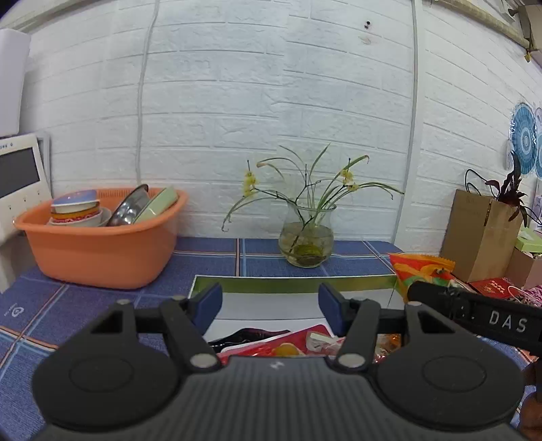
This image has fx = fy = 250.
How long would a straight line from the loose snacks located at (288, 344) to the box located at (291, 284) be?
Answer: 84 millimetres
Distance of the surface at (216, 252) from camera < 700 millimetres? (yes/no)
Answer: Yes
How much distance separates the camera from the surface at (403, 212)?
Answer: 623 millimetres
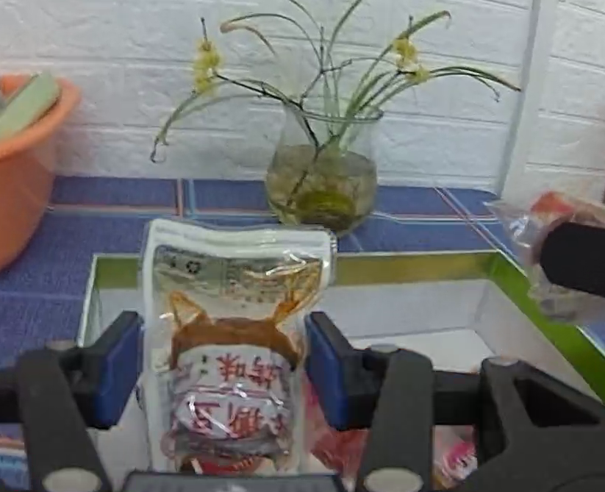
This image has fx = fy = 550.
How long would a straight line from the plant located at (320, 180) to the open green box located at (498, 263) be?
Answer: 194 millimetres
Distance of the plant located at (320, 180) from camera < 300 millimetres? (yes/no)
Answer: No
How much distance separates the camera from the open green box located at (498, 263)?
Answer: 375 millimetres
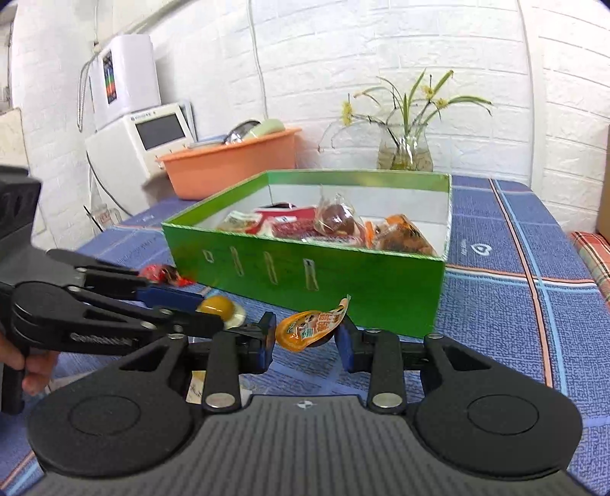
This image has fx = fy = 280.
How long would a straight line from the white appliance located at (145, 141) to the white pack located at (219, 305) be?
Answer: 719 millimetres
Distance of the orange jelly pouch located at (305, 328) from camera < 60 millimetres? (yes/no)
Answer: No
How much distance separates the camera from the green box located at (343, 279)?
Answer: 193 millimetres
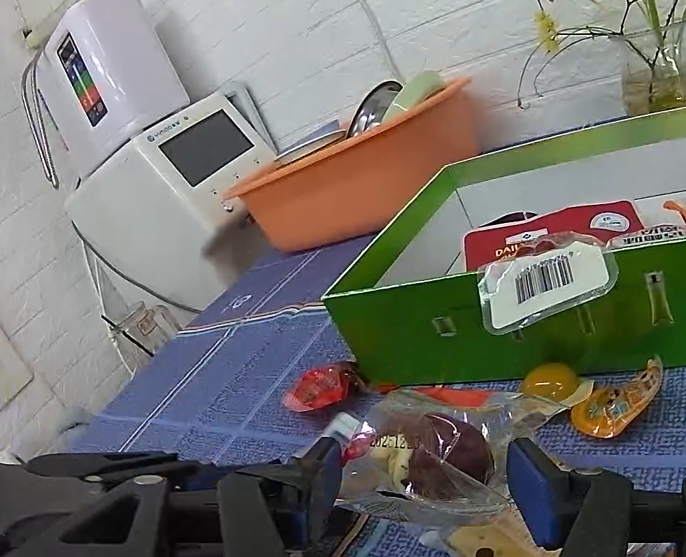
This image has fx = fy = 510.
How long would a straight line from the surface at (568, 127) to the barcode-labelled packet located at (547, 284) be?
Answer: 535 millimetres
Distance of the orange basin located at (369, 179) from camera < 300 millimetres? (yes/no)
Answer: No
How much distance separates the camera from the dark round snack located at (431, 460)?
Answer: 129 millimetres
